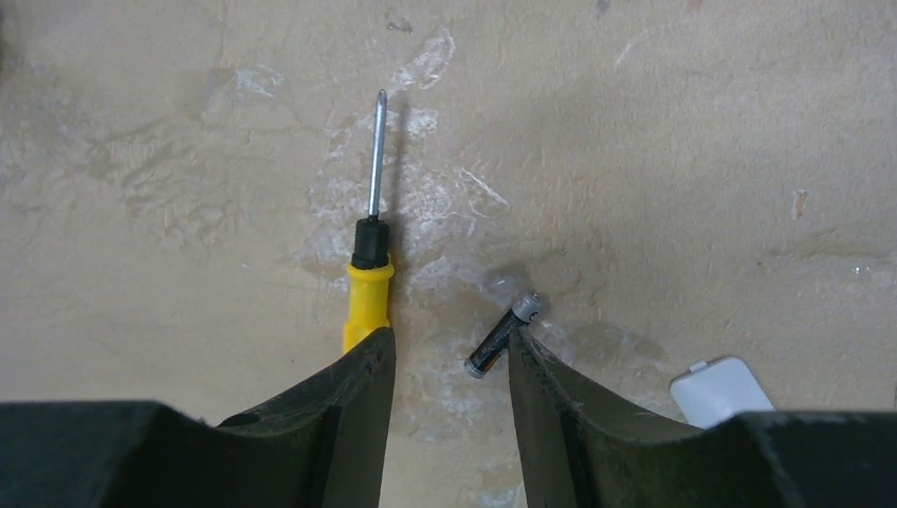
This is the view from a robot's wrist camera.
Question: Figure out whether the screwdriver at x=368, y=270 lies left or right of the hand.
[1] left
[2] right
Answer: [1] left

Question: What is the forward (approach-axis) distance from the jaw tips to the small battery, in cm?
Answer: 2.0 centimetres.

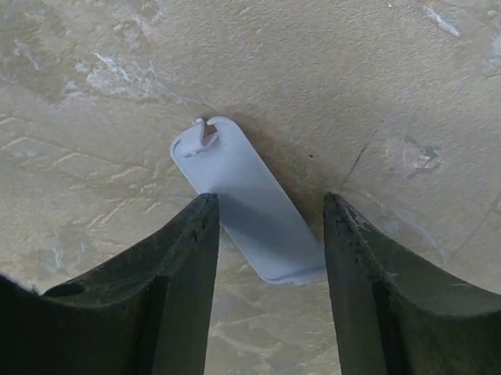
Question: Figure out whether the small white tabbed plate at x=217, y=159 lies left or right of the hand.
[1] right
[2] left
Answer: [2] left

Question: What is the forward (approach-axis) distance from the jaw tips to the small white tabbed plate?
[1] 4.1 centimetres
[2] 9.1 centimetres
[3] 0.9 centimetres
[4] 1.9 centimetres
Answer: [3] 0.9 centimetres

